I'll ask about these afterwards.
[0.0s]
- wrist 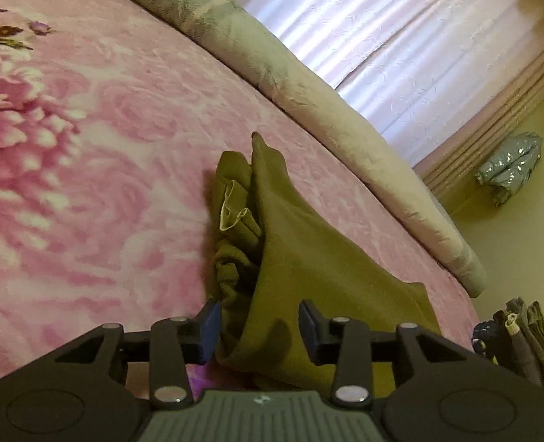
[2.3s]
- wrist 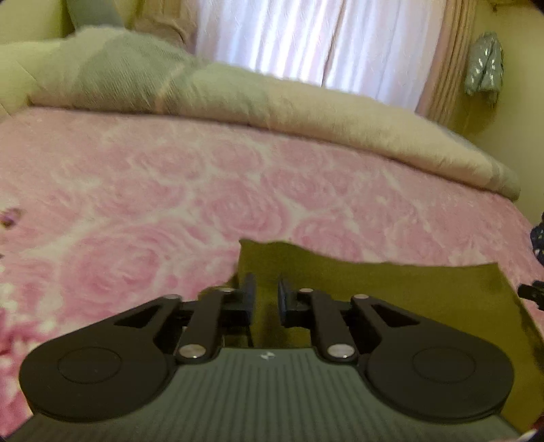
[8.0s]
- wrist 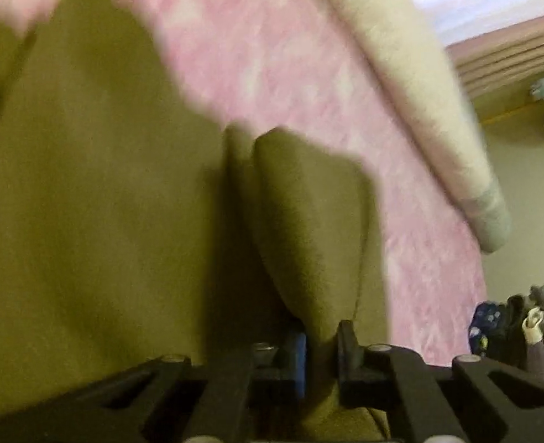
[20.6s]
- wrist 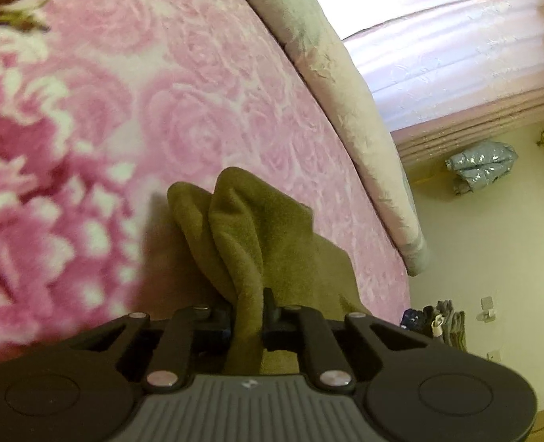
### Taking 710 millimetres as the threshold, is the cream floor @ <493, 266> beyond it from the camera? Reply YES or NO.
YES.

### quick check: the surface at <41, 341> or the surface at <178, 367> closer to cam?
The surface at <178, 367>.

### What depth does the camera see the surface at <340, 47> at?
753 millimetres.

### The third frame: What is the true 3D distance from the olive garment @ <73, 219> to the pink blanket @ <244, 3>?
313 millimetres.

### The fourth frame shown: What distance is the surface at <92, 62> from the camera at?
145 millimetres.

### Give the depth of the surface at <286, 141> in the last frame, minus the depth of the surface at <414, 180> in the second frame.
-133 millimetres.

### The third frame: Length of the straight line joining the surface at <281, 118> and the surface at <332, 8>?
339 millimetres.

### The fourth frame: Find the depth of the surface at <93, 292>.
118 millimetres.

